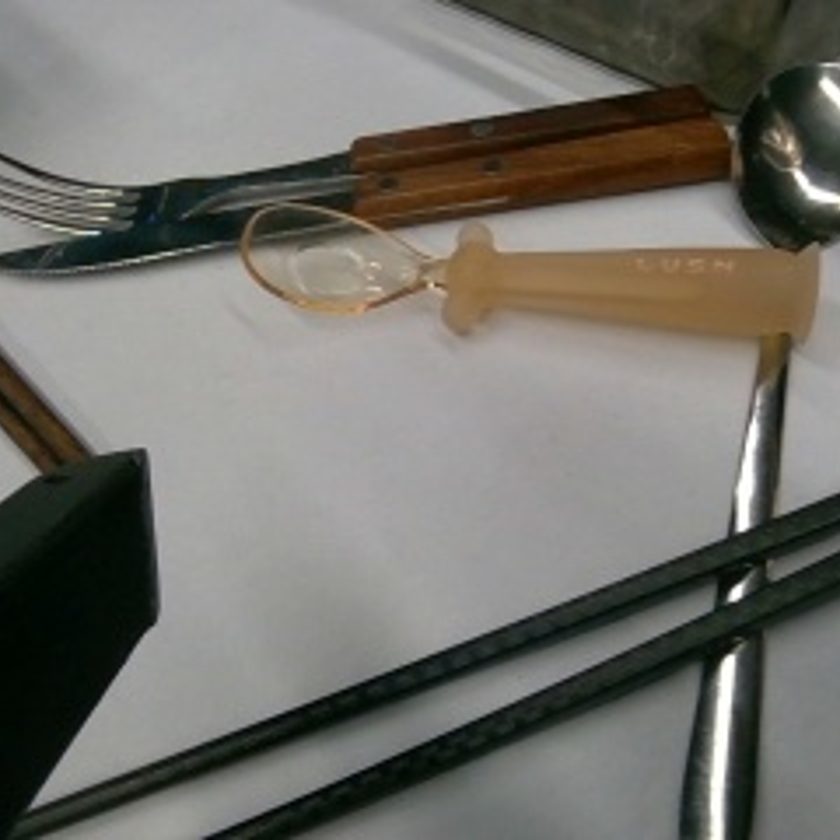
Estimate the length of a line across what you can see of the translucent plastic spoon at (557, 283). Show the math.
True size: about 13.8 cm
Edge pixels: (241, 255), (813, 306)
Size in the image = sqrt((813 - 241)^2 + (306 - 255)^2) = 574 px
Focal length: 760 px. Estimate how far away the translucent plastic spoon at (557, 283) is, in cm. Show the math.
Distance = focal length * true size / size in the image = 760 * 13.8 / 574 = 18.3 cm
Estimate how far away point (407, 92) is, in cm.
24.1
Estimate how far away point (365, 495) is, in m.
0.153
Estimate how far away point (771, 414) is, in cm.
15.3
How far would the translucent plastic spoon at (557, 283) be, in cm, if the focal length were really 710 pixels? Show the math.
Distance = focal length * true size / size in the image = 710 * 13.8 / 574 = 17.1 cm
